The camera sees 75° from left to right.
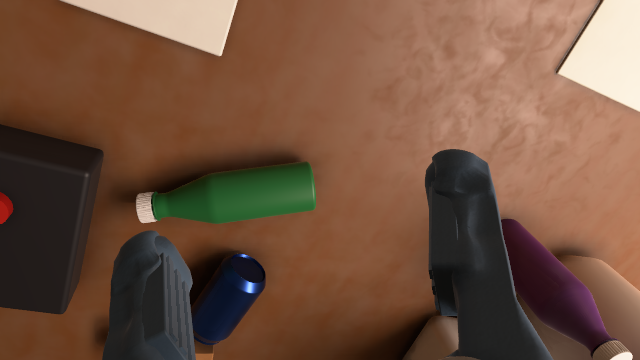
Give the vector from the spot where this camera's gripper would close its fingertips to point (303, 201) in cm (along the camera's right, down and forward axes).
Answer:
(-1.3, 1.3, 35.2)

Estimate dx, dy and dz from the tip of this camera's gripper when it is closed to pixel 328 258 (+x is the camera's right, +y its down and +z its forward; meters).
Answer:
(0.018, 0.102, 0.478)

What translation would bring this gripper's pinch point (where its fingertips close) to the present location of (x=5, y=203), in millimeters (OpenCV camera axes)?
(-298, 11, 279)

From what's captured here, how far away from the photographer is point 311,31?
1.454ft

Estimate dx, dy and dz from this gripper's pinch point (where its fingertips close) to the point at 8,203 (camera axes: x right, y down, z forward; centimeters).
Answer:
(-29.8, 1.1, 28.3)

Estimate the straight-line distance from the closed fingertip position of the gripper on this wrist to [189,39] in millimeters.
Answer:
357

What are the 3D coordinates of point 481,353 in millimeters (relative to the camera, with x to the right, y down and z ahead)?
(26, 28, 67)

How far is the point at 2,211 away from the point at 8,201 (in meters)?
0.01

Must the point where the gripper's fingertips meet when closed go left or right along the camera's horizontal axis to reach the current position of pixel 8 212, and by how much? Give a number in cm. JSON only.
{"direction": "left", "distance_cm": 29.8}

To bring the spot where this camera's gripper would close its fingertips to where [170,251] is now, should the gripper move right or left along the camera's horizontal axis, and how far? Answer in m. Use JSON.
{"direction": "left", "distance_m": 0.036}

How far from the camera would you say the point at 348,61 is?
0.47 metres

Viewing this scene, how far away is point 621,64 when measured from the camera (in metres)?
0.53

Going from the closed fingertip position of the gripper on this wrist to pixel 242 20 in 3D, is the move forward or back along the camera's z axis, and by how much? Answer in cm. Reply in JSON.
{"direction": "forward", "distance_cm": 30.3}

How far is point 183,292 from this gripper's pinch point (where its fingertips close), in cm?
3.8

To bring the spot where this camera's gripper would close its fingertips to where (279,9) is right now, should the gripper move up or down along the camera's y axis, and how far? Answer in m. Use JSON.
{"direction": "up", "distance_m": 0.187}

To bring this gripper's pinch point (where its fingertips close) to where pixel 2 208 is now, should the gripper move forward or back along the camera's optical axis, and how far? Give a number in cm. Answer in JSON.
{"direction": "forward", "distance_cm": 27.9}

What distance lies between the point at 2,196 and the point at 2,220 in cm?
2.5

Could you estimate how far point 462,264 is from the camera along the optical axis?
0.08 m

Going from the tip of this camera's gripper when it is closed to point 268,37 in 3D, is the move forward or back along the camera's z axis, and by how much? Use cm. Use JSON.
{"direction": "forward", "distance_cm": 31.6}
